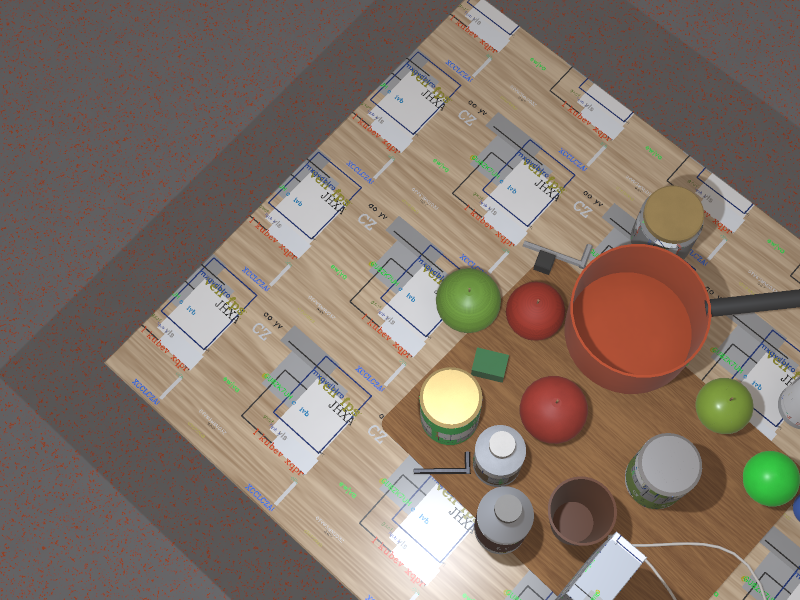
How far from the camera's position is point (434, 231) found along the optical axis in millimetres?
1635

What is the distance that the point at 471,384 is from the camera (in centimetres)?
145.6

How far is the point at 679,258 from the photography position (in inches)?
59.57

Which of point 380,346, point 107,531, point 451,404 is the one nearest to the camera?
point 451,404

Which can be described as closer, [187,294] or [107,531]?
[187,294]

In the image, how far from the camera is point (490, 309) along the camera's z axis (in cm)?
153.3

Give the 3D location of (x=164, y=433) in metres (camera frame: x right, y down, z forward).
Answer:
(-0.421, 0.239, 2.205)

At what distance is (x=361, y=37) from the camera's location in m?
2.439

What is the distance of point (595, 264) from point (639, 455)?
24.9cm

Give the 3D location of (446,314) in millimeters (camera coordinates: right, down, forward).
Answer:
(58, 18, 1539)

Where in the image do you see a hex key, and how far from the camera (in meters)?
(447, 470), 1.529 meters

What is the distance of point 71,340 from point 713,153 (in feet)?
4.110

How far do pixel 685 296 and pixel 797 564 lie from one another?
0.354m

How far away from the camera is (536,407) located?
4.872ft

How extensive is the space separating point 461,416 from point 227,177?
3.482 feet

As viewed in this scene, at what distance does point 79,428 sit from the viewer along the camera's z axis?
2.212 meters

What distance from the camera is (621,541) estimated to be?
1.319 meters

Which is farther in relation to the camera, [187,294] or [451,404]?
[187,294]
